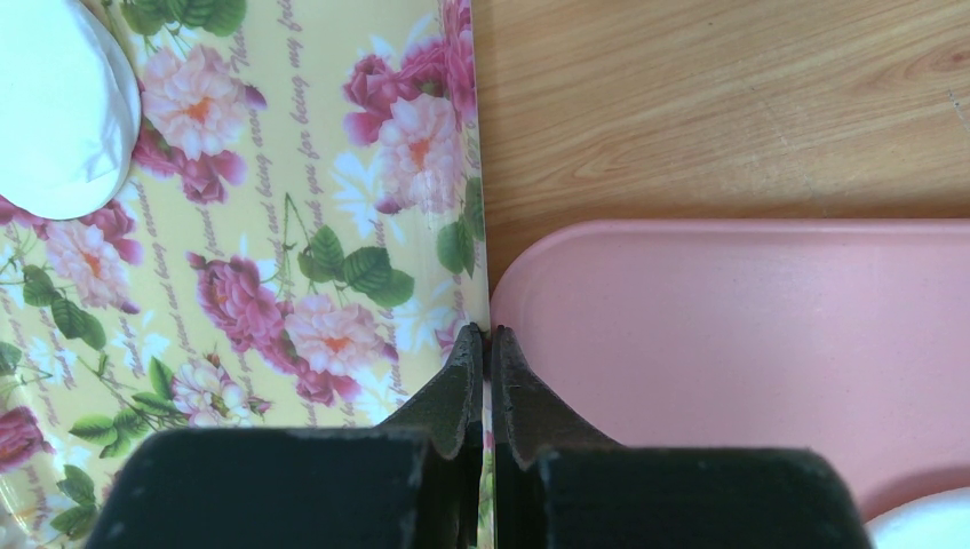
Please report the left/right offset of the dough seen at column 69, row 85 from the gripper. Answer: Estimate: 0.121 metres left.
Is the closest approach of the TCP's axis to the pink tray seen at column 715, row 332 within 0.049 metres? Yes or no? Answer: No
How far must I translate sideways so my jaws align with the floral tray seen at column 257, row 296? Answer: It comes to 0.077 metres left.
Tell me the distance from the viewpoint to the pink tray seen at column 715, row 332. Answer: It's 0.149 metres away.
